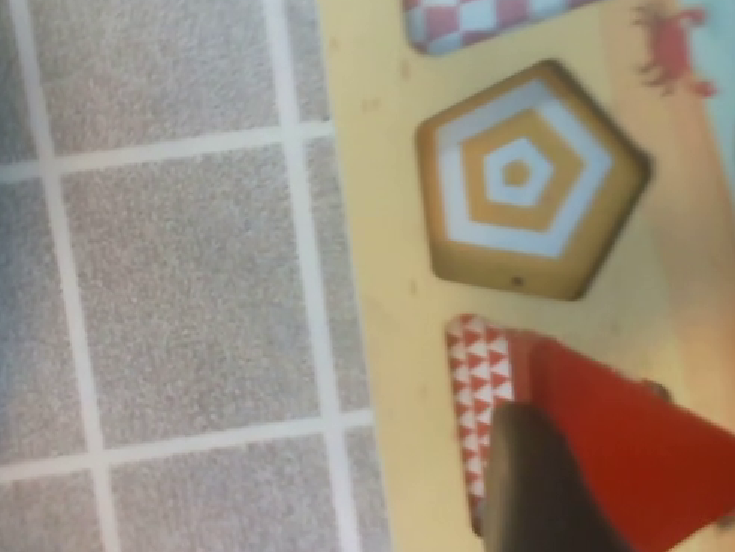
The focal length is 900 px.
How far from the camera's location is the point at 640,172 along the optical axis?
0.150 meters

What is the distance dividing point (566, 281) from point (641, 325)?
1.4 cm

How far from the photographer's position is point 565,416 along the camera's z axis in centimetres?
12.3

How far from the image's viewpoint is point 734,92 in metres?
0.152

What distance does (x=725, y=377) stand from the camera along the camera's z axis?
0.503 ft

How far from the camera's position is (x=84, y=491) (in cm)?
14.9

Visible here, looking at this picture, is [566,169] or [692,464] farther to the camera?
[566,169]

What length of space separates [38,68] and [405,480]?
0.295 ft

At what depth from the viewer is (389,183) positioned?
5.81 inches

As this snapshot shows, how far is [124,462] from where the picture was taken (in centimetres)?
14.9

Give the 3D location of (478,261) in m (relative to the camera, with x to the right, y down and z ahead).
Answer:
(0.018, -0.002, 0.149)

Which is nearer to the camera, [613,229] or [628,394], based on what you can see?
[628,394]

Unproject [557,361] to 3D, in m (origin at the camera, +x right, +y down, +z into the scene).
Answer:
(0.026, 0.012, 0.124)

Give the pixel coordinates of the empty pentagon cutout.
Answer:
(531, 177)

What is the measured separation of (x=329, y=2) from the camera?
0.145 metres

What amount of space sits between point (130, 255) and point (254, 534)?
0.169ft

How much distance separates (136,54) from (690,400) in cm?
10.6
